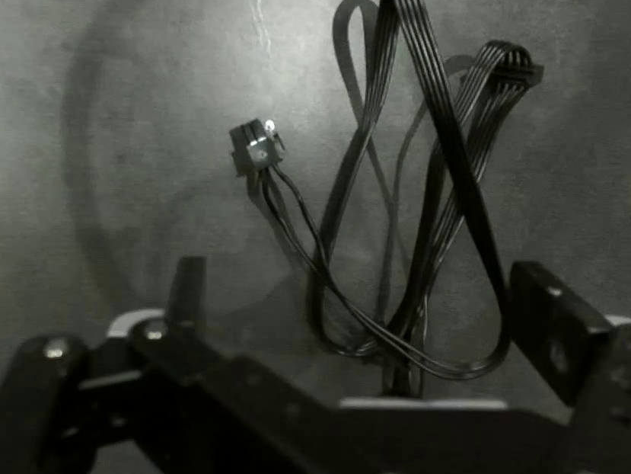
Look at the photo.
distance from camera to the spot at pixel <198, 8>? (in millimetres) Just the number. 226
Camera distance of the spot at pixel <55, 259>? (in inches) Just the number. 8.8
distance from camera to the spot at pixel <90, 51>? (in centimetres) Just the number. 21.5
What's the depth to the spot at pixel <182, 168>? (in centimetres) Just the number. 23.4
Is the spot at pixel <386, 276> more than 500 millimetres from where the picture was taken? No
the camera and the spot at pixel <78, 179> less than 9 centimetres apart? No
